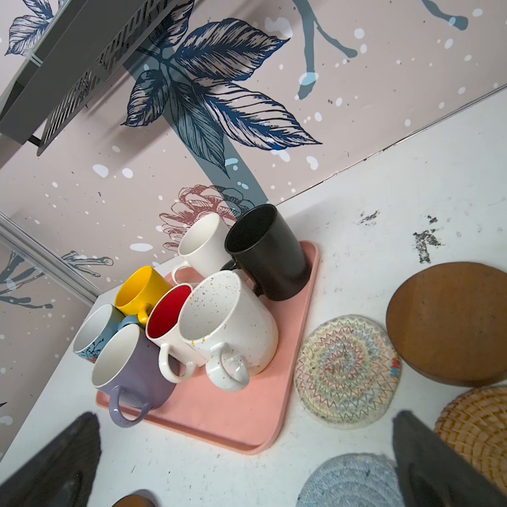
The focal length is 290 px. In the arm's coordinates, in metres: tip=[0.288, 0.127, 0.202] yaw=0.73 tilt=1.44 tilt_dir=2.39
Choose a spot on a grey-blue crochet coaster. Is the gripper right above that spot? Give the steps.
Grey-blue crochet coaster: at (345, 494)
Going straight down, the gripper lands: below the picture
Error right in the picture ≈ -0.036 m
Error up in the picture ≈ 0.038 m
Picture right, in the arm's axes = (cos(yaw), sin(yaw)) = (cos(0.73), sin(0.73)) = (0.745, 0.667)
Picture up, in the arm's axes = (-sin(yaw), cos(yaw)) = (-0.667, 0.745)
Move = error right × picture right + error up × picture up = -0.036 × (0.745, 0.667) + 0.038 × (-0.667, 0.745) = (-0.052, 0.004) m
Target = tip + move = (0.288, 0.127) + (-0.052, 0.004) = (0.236, 0.131) m
Distance to move = √((-0.052)² + 0.004²) = 0.052 m
Lined up (within 0.02 m)? 0.052 ≥ 0.02, so no
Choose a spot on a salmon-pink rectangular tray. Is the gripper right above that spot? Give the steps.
Salmon-pink rectangular tray: at (214, 421)
Going straight down, the gripper lands: below the picture
Error right in the picture ≈ -0.169 m
Error up in the picture ≈ 0.127 m
Picture right, in the arm's axes = (cos(yaw), sin(yaw)) = (cos(0.73), sin(0.73)) = (0.745, 0.667)
Picture up, in the arm's axes = (-sin(yaw), cos(yaw)) = (-0.667, 0.745)
Move = error right × picture right + error up × picture up = -0.169 × (0.745, 0.667) + 0.127 × (-0.667, 0.745) = (-0.211, -0.018) m
Target = tip + move = (0.288, 0.127) + (-0.211, -0.018) = (0.077, 0.109) m
Distance to move = √((-0.211)² + (-0.018)²) = 0.212 m
Lined up (within 0.02 m)? 0.212 ≥ 0.02, so no
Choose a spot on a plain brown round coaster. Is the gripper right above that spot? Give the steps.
Plain brown round coaster: at (464, 322)
Going straight down, the gripper lands: below the picture
Error right in the picture ≈ 0.102 m
Error up in the picture ≈ 0.122 m
Picture right, in the arm's axes = (cos(yaw), sin(yaw)) = (cos(0.73), sin(0.73)) = (0.745, 0.667)
Picture up, in the arm's axes = (-sin(yaw), cos(yaw)) = (-0.667, 0.745)
Move = error right × picture right + error up × picture up = 0.102 × (0.745, 0.667) + 0.122 × (-0.667, 0.745) = (-0.005, 0.159) m
Target = tip + move = (0.288, 0.127) + (-0.005, 0.159) = (0.283, 0.286) m
Distance to move = √((-0.005)² + 0.159²) = 0.159 m
Lined up (within 0.02 m)? 0.159 ≥ 0.02, so no
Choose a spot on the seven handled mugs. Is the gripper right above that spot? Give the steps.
Seven handled mugs: at (227, 326)
Going straight down, the gripper lands: below the picture
Error right in the picture ≈ -0.084 m
Error up in the picture ≈ 0.153 m
Picture right, in the arm's axes = (cos(yaw), sin(yaw)) = (cos(0.73), sin(0.73)) = (0.745, 0.667)
Picture up, in the arm's axes = (-sin(yaw), cos(yaw)) = (-0.667, 0.745)
Move = error right × picture right + error up × picture up = -0.084 × (0.745, 0.667) + 0.153 × (-0.667, 0.745) = (-0.165, 0.058) m
Target = tip + move = (0.288, 0.127) + (-0.165, 0.058) = (0.123, 0.185) m
Distance to move = √((-0.165)² + 0.058²) = 0.175 m
Lined up (within 0.02 m)? 0.175 ≥ 0.02, so no
